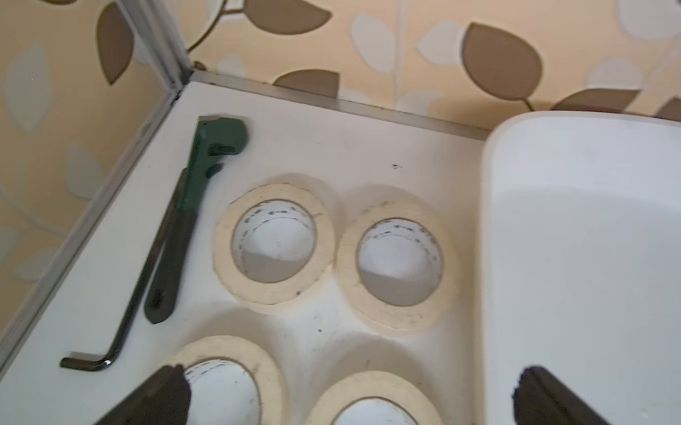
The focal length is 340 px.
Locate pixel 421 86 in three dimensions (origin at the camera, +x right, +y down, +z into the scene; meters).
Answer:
(0.102, -0.149, 0.419)

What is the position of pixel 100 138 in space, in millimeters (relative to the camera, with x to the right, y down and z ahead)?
(-290, -85, 421)

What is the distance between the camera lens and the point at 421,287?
0.338m

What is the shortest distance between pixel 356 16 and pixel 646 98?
328mm

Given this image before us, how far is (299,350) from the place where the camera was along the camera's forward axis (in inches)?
12.56

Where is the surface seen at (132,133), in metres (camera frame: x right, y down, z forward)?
(-0.275, -0.100, 0.459)

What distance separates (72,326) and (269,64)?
0.348m

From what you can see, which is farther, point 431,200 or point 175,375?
point 431,200

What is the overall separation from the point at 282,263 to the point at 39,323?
0.748 ft

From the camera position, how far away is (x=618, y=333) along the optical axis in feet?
1.025

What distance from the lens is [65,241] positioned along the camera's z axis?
412mm

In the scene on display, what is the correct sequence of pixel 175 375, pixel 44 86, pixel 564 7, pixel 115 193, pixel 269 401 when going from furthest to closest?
1. pixel 115 193
2. pixel 44 86
3. pixel 564 7
4. pixel 269 401
5. pixel 175 375

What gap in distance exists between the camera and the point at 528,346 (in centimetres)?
31.1

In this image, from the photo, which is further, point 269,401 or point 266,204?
point 266,204

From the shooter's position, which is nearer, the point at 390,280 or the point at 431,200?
the point at 390,280

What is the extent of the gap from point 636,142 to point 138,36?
58.4cm

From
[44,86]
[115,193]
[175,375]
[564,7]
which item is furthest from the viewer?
[115,193]

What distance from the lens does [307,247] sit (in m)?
0.360

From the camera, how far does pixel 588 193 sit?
1.224ft

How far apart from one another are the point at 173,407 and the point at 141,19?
0.467 metres

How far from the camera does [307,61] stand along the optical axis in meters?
0.435

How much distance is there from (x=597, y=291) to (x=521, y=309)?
0.080m

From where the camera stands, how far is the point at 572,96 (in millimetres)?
375
